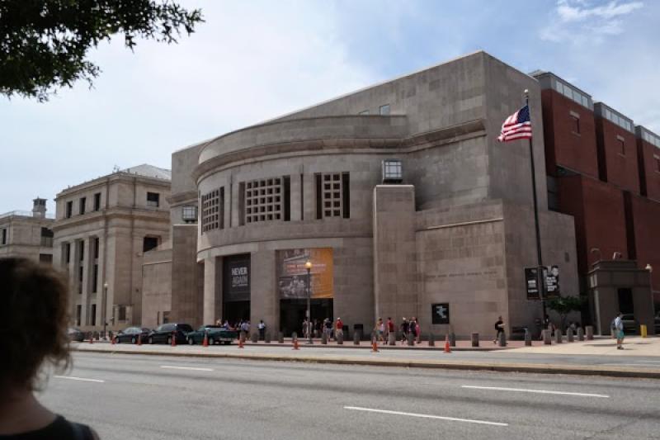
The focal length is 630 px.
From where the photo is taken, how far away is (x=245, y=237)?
48156 millimetres

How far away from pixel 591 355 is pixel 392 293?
18563mm

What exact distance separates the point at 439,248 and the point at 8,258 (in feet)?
129

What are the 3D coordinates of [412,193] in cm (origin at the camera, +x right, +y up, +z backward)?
(562, 179, -4253)

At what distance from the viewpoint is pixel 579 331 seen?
34.6m

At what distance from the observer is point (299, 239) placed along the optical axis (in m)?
45.8

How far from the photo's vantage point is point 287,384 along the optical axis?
14734mm

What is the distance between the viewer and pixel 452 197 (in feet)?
143

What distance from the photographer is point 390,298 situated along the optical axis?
41500 millimetres

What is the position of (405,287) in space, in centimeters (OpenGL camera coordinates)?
(500, -448, -4153)

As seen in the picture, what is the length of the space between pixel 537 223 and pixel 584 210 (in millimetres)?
16276

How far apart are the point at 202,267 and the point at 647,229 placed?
41.6 metres

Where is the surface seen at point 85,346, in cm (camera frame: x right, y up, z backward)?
(-1662, -858, -4262)

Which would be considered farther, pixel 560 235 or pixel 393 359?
pixel 560 235

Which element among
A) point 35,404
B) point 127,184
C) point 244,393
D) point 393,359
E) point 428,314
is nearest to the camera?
point 35,404

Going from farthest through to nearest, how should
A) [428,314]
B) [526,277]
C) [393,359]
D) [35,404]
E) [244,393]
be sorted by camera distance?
[428,314] → [526,277] → [393,359] → [244,393] → [35,404]

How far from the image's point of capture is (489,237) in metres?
38.4

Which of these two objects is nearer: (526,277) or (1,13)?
(1,13)

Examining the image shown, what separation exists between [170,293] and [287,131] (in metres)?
21.4

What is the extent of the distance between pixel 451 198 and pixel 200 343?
19677 mm

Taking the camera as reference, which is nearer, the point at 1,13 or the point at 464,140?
the point at 1,13

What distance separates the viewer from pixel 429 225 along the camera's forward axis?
41.4 metres

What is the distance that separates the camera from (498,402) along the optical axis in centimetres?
1127
